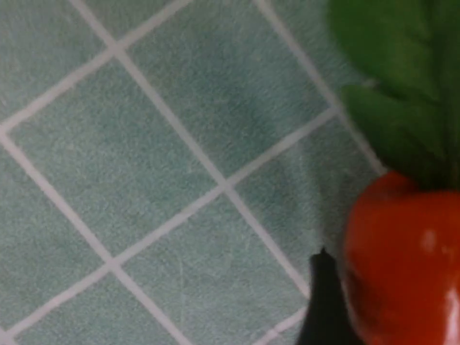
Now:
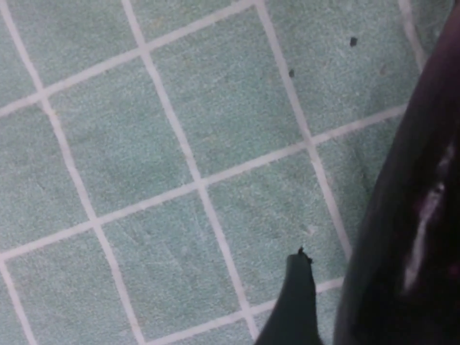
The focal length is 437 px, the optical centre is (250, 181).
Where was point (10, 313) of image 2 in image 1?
[152, 116]
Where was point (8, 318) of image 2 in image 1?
[151, 124]
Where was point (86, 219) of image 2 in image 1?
out of view
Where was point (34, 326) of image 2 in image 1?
[188, 126]
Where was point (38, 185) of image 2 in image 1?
out of view
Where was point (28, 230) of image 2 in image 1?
out of view
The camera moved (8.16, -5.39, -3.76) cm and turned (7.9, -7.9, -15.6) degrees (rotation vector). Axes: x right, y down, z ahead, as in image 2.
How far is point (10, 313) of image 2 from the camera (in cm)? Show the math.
Same point in image 1: (152, 116)
Lens distortion: small
With the camera's turn undone = (152, 116) rotated by (-7.9, 7.9, 15.6) degrees = (226, 162)
Parallax in x = 226 - 10 = 216 px
Pixels from centre = 226 - 250 = -24 px
Depth = (focal length · move right - pixels from centre · move ahead) / parallax = (437 · 8.16 - (-24) · (-3.76)) / 216 = (3565.92 - 90.24) / 216 = 3475.68 / 216 = 16.1 cm
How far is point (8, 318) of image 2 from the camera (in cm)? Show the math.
Same point in image 1: (151, 124)
Lens distortion: small
With the camera's turn undone = (151, 124) rotated by (-7.9, 7.9, 15.6) degrees = (223, 169)
Parallax in x = 223 - 8 = 215 px
Pixels from centre = 223 - 250 = -27 px
Depth = (focal length · move right - pixels from centre · move ahead) / parallax = (437 · 8.16 - (-27) · (-3.76)) / 215 = (3565.92 - 101.52) / 215 = 3464.4 / 215 = 16.1 cm
